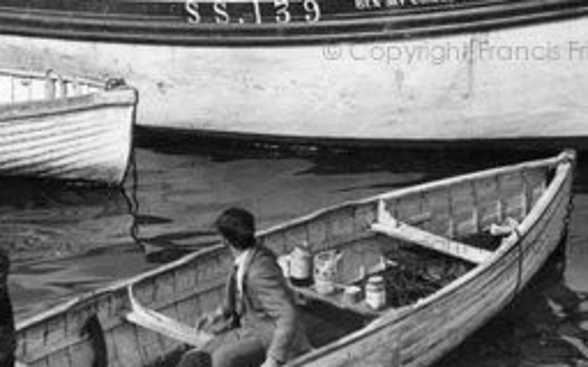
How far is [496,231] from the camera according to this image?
17705 mm

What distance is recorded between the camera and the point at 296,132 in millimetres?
21829

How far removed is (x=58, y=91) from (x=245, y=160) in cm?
248

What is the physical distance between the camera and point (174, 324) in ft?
50.3

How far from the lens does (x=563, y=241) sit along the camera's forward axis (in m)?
18.3

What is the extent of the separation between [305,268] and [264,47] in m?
5.42

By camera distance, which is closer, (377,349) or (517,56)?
(377,349)

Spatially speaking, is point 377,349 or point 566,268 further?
point 566,268

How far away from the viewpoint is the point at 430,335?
15791 millimetres

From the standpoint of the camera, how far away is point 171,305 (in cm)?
1608

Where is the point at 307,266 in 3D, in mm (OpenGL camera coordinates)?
(127, -763, -16460)

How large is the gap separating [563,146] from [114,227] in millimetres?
5317

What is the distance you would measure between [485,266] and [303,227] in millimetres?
1862

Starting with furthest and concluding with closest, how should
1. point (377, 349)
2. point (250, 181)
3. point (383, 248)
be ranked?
point (250, 181), point (383, 248), point (377, 349)

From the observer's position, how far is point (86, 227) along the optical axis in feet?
66.5

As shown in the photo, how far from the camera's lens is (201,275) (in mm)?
16370

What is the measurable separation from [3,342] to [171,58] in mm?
9048

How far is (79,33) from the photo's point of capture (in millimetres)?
22001

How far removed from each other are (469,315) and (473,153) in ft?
17.7

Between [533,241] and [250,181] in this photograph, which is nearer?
[533,241]

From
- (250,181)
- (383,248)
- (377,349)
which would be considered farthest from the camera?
(250,181)

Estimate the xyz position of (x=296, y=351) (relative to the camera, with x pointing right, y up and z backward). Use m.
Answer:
(0.02, -1.38, -14.65)

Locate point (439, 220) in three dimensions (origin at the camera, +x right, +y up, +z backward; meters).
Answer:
(1.45, -0.37, -18.08)
